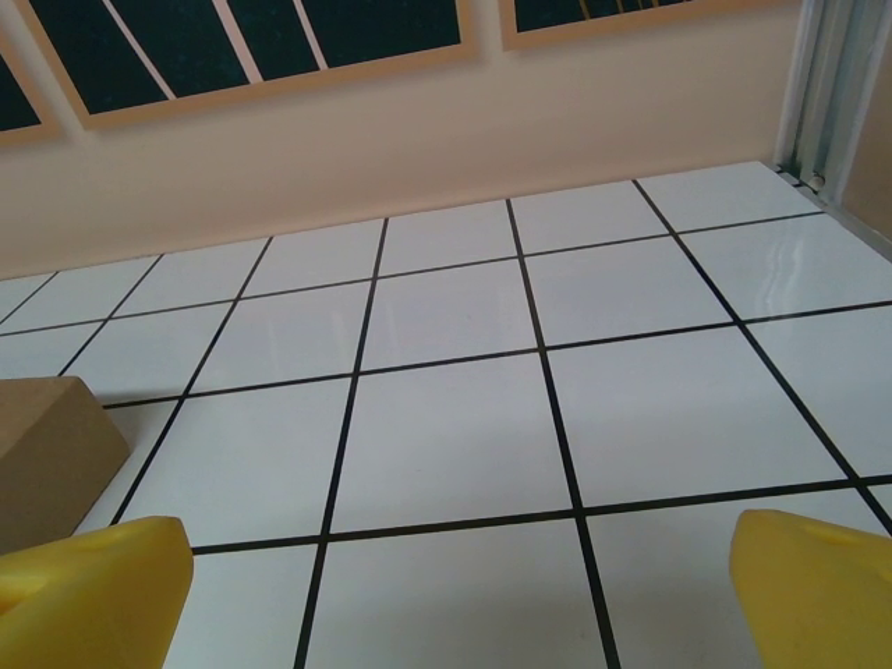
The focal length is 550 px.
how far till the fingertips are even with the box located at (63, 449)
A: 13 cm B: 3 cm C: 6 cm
A
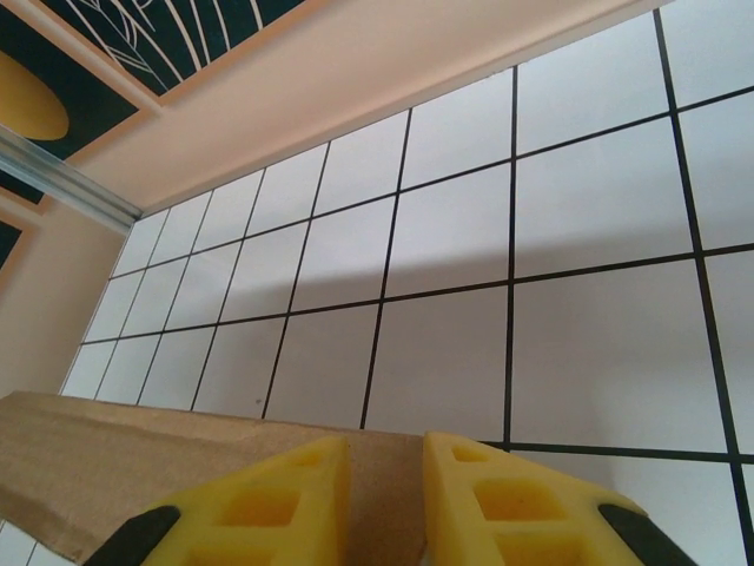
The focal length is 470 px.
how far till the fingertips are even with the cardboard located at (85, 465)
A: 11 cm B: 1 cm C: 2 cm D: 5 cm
D
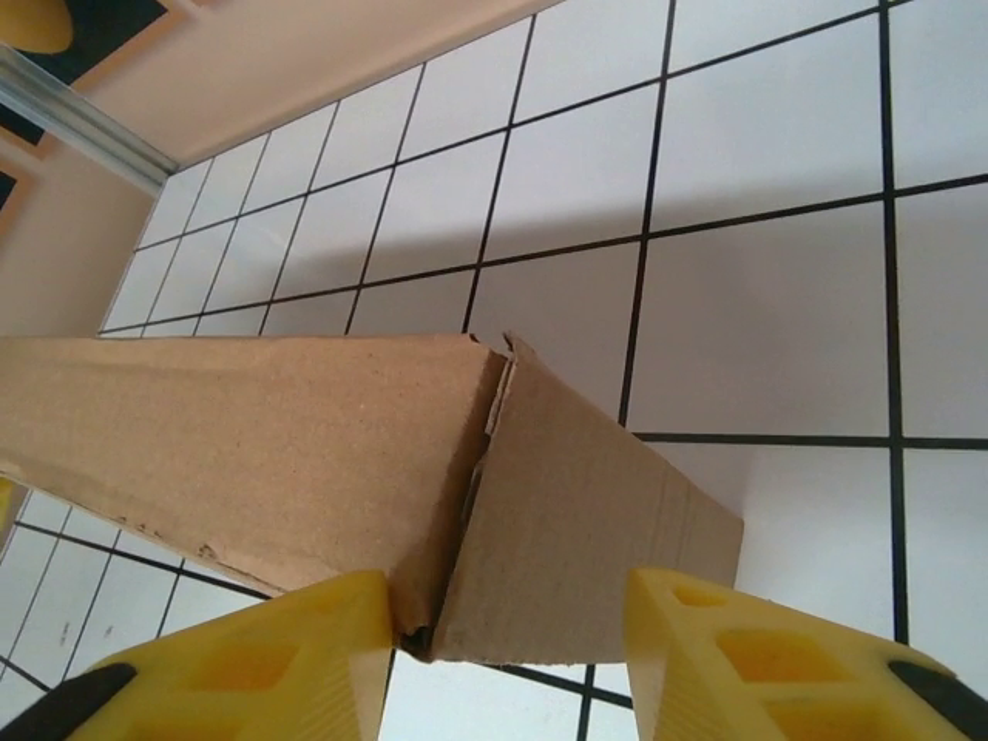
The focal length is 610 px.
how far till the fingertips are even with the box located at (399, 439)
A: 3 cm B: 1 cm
A
